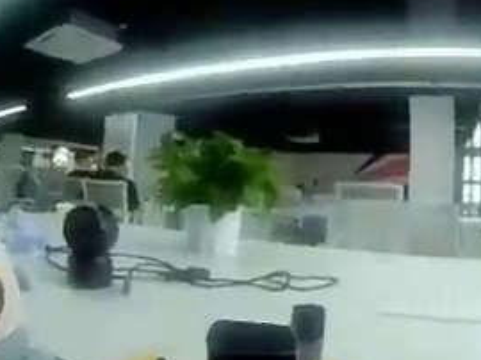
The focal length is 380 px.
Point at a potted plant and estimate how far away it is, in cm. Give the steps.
Position in the image: (216, 175)
Opposite edges: (159, 194), (278, 194)
Size in pixels = 278 − 159 = 119 px
Real size ≈ 29.4 cm
Distance from the camera = focal length × real size ÷ size in pixels = 380 × 29.4 ÷ 119 = 93.9 cm
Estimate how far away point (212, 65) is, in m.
4.141
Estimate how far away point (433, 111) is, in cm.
443.2
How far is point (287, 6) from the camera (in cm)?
316.1
